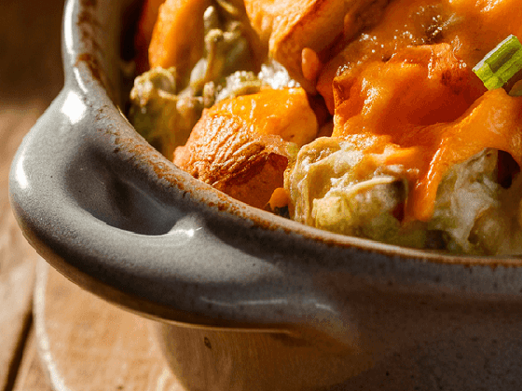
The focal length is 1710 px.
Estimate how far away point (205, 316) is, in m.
0.322
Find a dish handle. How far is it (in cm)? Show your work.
Location: (150, 231)
Opposite edges: (20, 151), (351, 339)
Size in the image = sqrt((351 - 20)^2 + (339 - 151)^2) = 381 px
Actual size ≈ 7.4 cm
Distance = focal length * actual size / size in the image = 1710 * 7.4 / 381 = 33.2 cm
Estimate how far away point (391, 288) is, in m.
0.318
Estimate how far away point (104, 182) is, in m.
0.351
